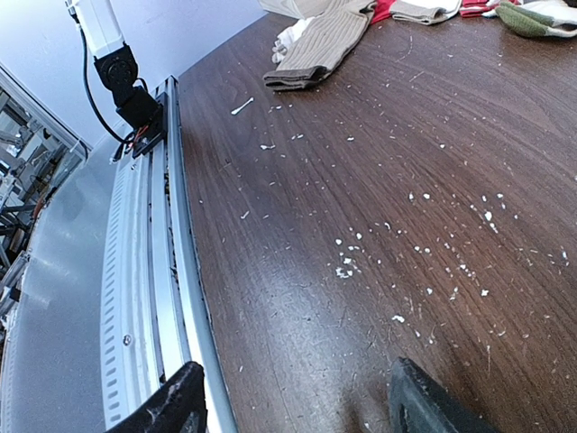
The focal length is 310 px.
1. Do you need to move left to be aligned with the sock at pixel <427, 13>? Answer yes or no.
no
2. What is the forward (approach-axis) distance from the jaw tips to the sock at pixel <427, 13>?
Something like 267 mm.
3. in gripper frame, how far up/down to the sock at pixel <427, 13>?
It's 186 mm up in the gripper's frame.
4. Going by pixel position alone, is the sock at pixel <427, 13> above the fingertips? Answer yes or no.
Yes.
